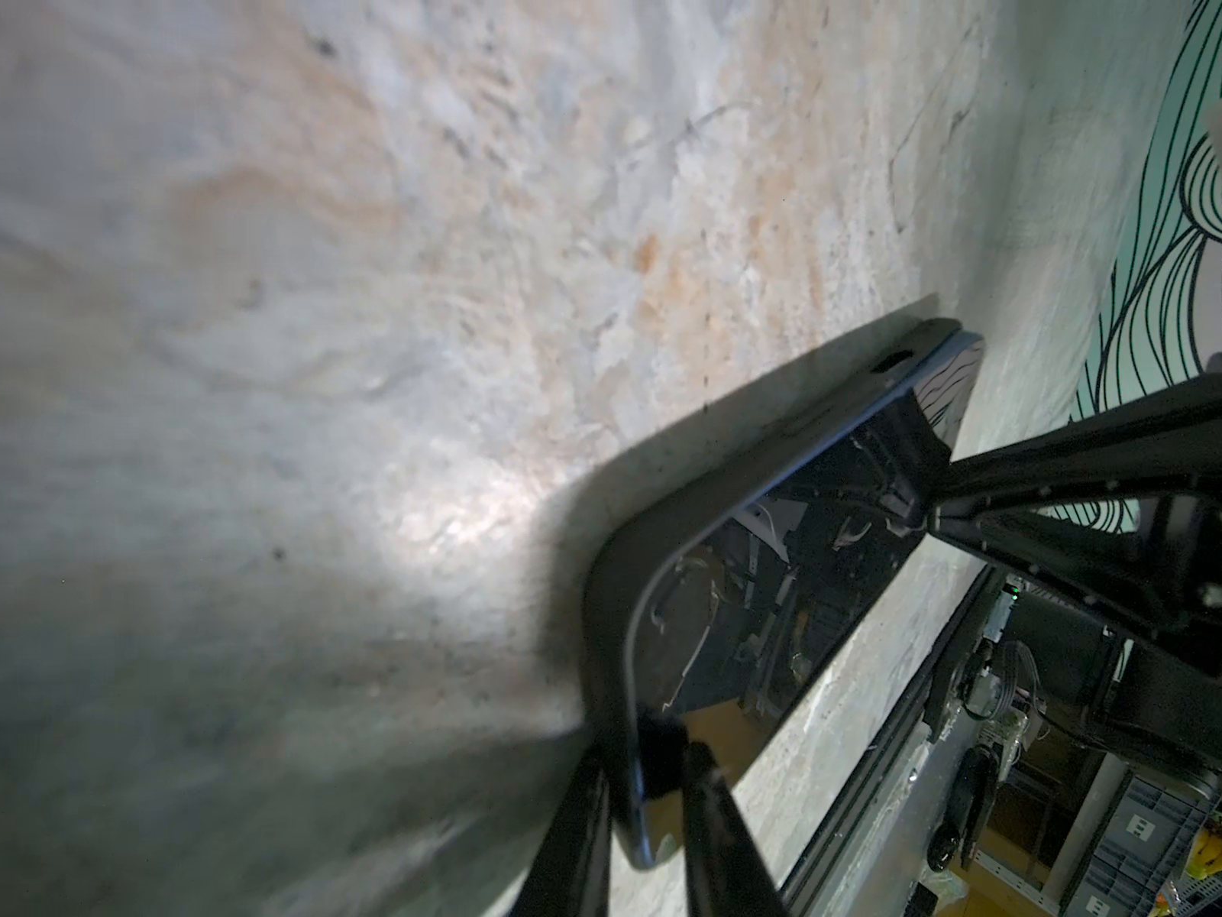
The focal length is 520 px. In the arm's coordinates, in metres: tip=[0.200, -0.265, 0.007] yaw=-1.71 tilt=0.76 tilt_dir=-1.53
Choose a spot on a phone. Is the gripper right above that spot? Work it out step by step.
Phone: pixel (736, 584)
Going straight down, the gripper lands at: (637, 770)
Error right in the image ~ 0.019 m
Error up in the image ~ 0.031 m
Image right, in the arm's axes = (cos(yaw), sin(yaw)) = (cos(-1.71), sin(-1.71)) = (-0.139, -0.990)
Image up, in the arm's axes = (-sin(yaw), cos(yaw)) = (0.990, -0.139)
Move = error right * image right + error up * image up = 0.019 * (-0.139, -0.990) + 0.031 * (0.990, -0.139) = (0.028, -0.023) m
New position = tip + move = (0.200, -0.265) + (0.028, -0.023) = (0.228, -0.288) m
Length of the move = sqrt(0.028**2 + (-0.023)**2) = 0.036 m
Lined up (within 0.02 m)? 0.036 >= 0.02, so no
